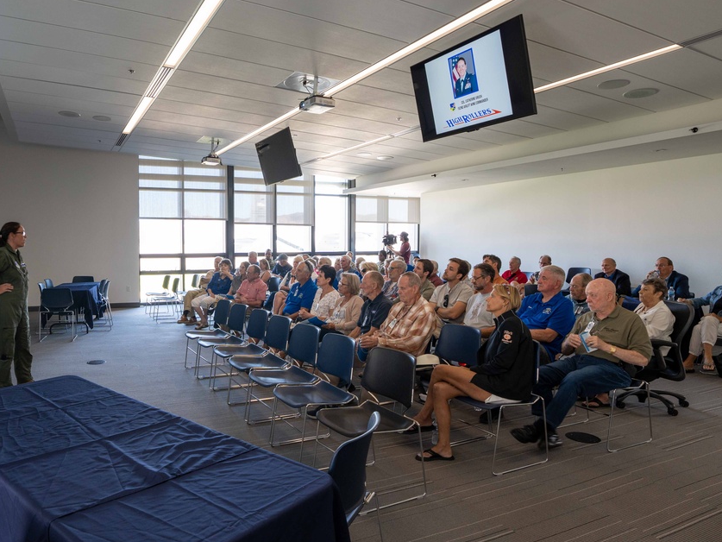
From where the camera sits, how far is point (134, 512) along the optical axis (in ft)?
4.80

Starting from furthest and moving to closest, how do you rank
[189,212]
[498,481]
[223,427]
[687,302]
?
[189,212]
[687,302]
[223,427]
[498,481]

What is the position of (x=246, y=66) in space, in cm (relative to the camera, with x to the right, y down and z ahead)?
(-129, -229, 551)

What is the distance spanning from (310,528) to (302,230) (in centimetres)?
1277

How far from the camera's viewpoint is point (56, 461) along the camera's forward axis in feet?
5.85

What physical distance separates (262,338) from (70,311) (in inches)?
202

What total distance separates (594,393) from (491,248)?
8.44 meters

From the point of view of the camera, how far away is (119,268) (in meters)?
11.8

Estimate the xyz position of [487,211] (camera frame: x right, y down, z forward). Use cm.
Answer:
(312, -148, 1212)

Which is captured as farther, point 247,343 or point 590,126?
point 590,126

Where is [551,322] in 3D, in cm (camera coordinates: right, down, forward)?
(177, 48, 456)

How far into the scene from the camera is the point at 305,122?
8018mm

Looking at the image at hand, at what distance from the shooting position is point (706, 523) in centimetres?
280

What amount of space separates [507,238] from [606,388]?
320 inches

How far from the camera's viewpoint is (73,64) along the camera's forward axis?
5469mm

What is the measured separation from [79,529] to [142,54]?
16.7ft

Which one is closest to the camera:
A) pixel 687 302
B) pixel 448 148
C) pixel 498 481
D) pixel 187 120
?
pixel 498 481

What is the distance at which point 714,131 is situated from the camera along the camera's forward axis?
626cm

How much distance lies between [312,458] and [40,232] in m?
10.3

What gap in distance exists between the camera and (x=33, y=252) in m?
10.9

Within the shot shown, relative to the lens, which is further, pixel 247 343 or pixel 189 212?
pixel 189 212

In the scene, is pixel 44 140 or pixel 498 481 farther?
pixel 44 140

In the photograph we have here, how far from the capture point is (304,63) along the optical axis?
538 cm
